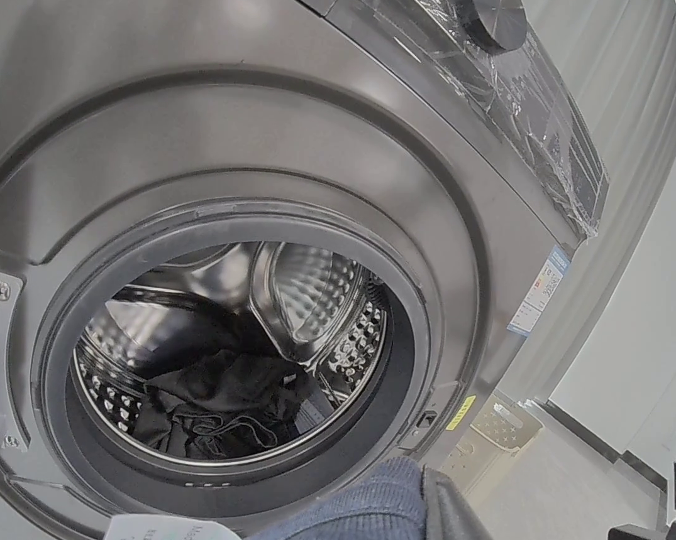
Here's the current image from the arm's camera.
* **depth order the spot at [600, 400] vs the spot at [401, 260] - farther:** The spot at [600, 400].
* **estimated depth of the spot at [665, 385]:** 1412 mm.
* **greater camera distance (the spot at [480, 80], the spot at [516, 520]):** The spot at [516, 520].
